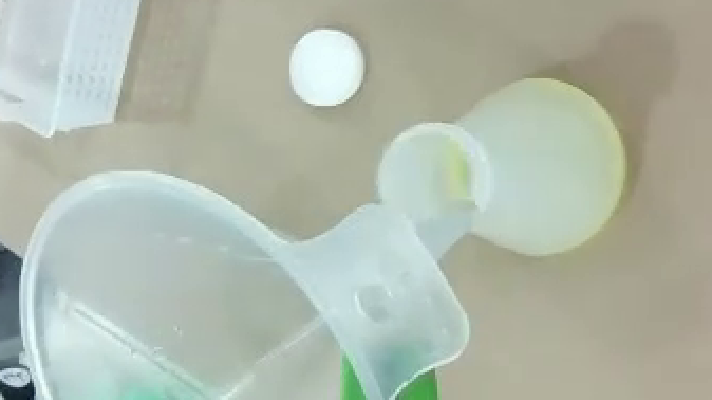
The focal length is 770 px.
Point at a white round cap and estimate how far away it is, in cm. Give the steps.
Location: (326, 58)
Endpoints: (327, 30), (327, 106)
Apparent span = 106 - 30 = 76 px
Real span ≈ 5.3 cm
Depth = focal length · real span / apparent span = 770 · 5.3 / 76 = 53.7 cm
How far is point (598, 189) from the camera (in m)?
0.430
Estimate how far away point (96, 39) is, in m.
0.592
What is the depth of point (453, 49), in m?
0.484
